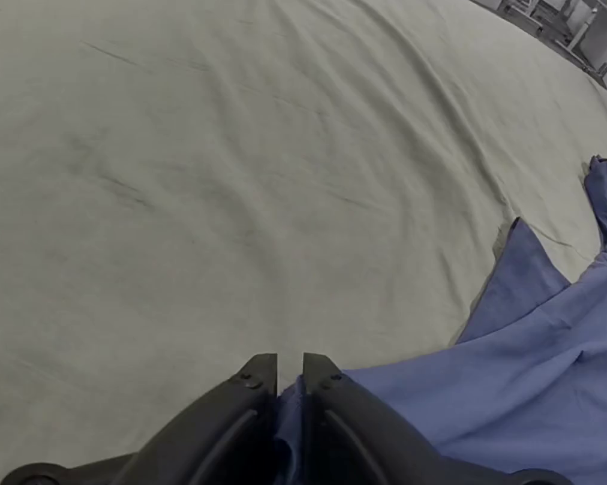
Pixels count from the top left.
(1) Is the camera more than 630 millimeters away from the spot at pixel (312,102)? Write 1 for yes and 0 for no.
Solution: 0
(2) Taking 600 millimeters as the threshold, is the spot at pixel (90,79) beyond it from the camera? Write 1 for yes and 0 for no.
Solution: 0
(3) Can you tell how far the spot at pixel (51,71) is from the camera? Tell me briefly.
Solution: Somewhere near 257 millimeters.
